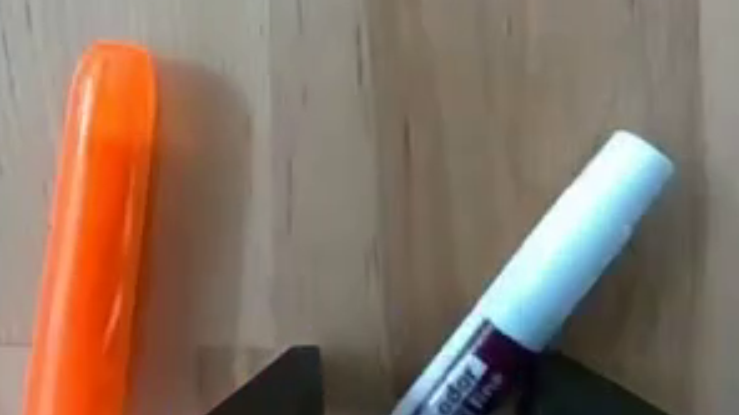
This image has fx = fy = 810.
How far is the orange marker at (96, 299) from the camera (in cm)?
10.5
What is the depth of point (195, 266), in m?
0.11
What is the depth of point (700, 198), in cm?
10.4
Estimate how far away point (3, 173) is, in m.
0.11
